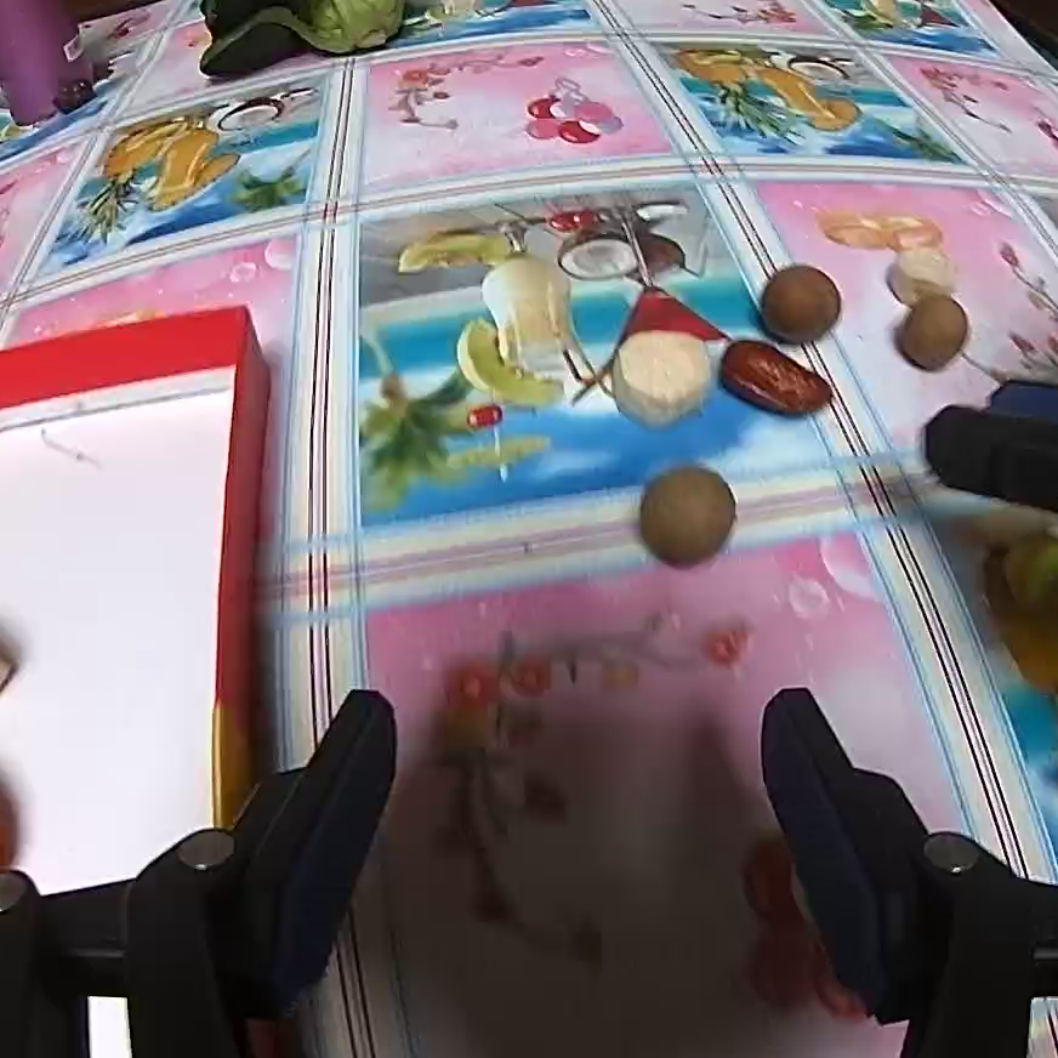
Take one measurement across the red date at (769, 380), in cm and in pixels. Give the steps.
Actual size: about 2.9 cm
Endpoints: (725, 353), (817, 411)
Size in the image = sqrt((817 - 725)^2 + (411 - 353)^2) = 109 px
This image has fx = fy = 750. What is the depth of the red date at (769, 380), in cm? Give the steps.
Distance = focal length * actual size / size in the image = 750 * 2.9 / 109 = 20.0 cm
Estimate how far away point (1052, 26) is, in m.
1.003
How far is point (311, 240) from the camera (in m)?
0.231
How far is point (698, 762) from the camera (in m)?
0.145
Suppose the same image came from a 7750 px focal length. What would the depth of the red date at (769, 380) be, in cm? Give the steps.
Distance = focal length * actual size / size in the image = 7750 * 2.9 / 109 = 206.2 cm
